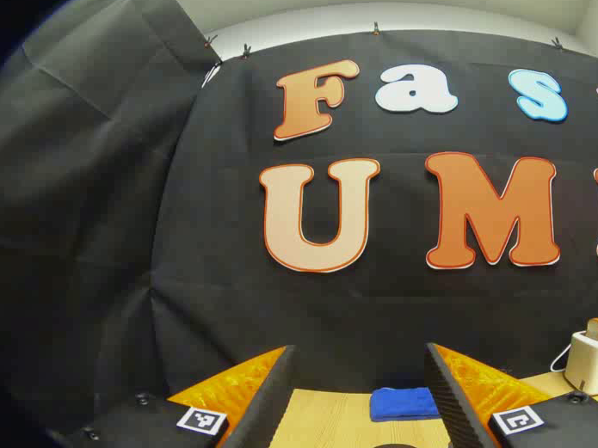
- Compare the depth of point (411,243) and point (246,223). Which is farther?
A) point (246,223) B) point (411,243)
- A
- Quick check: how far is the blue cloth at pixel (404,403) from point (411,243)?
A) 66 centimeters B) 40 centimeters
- B
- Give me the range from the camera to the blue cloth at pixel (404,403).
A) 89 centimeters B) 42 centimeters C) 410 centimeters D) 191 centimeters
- B
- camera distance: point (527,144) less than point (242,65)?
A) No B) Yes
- B
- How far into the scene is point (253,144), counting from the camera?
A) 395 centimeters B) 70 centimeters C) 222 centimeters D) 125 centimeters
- B
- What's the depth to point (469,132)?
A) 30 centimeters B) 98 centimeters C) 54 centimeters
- C
